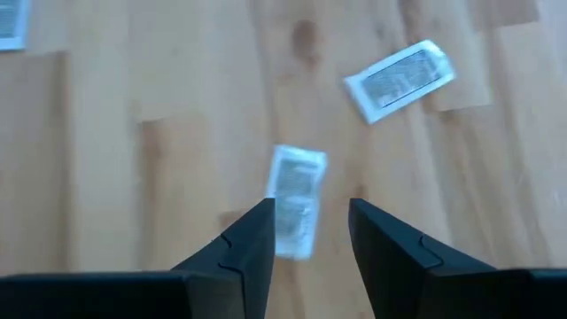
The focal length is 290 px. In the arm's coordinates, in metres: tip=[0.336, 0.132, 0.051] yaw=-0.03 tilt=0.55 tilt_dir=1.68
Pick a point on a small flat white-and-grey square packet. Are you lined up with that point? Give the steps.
Small flat white-and-grey square packet: at (295, 199)
Going straight down, the gripper lands at: (316, 211)
Error right in the image ≈ -0.011 m
Error up in the image ≈ 0.007 m
Image right, in the arm's axes = (cos(yaw), sin(yaw)) = (cos(-0.03), sin(-0.03)) = (1.000, -0.030)
Image up, in the arm's axes = (-sin(yaw), cos(yaw)) = (0.030, 1.000)
Move = error right × image right + error up × image up = -0.011 × (1.000, -0.030) + 0.007 × (0.030, 1.000) = (-0.011, 0.007) m
Goal = tip + move = (0.336, 0.132) + (-0.011, 0.007) = (0.325, 0.139) m
Distance to move = √((-0.011)² + 0.007²) = 0.013 m
Lined up (within 0.02 m)? 0.013 < 0.02, so yes
